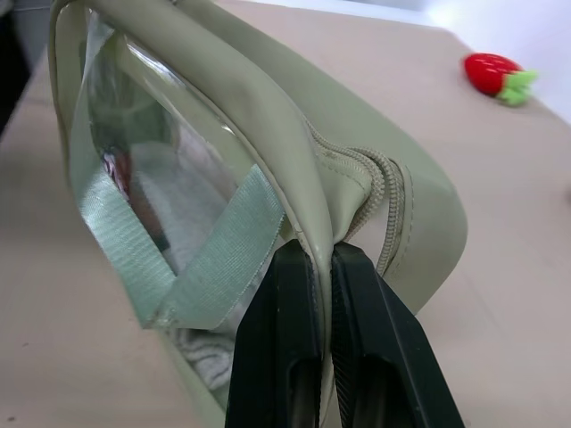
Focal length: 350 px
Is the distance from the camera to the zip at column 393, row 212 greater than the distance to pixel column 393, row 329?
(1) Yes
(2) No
1
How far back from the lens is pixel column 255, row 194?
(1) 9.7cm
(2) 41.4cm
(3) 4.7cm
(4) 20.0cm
1
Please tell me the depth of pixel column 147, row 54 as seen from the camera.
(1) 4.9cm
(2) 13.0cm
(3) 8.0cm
2
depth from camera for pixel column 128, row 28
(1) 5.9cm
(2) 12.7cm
2
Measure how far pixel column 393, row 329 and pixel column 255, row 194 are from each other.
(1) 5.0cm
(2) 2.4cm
1
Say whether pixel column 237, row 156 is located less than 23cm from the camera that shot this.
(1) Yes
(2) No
1
